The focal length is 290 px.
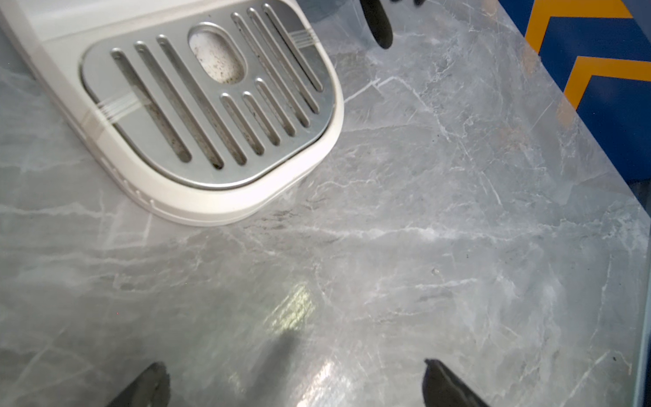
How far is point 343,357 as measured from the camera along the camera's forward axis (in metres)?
0.140

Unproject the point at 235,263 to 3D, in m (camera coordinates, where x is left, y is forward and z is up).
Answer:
(0.041, 0.127, -0.025)

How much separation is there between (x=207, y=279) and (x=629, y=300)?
36.2 cm

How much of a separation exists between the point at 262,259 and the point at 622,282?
1.093ft

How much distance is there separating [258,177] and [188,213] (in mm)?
30

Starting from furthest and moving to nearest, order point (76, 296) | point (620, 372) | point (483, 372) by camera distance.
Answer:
point (620, 372) > point (483, 372) > point (76, 296)

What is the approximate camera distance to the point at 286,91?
13.7cm

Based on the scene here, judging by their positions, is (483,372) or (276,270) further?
(483,372)

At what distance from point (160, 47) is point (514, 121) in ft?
0.920

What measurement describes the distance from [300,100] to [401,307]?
11.5 centimetres

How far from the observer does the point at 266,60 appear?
0.137m

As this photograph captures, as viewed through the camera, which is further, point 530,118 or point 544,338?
point 530,118

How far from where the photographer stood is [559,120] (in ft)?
1.033

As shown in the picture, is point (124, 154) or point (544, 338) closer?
point (124, 154)

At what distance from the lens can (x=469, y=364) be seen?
17.7 centimetres

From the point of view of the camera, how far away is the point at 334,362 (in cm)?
13.7

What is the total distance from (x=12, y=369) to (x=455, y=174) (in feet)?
0.800

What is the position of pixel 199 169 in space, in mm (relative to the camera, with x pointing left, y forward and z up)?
(48, 108, 12)

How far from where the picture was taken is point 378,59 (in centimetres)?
21.0

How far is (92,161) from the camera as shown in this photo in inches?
4.37

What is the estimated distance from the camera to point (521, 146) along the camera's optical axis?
0.881 feet

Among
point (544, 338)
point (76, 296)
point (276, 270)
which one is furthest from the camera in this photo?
point (544, 338)

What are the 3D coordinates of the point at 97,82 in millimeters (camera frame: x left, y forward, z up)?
(82, 98, 41)
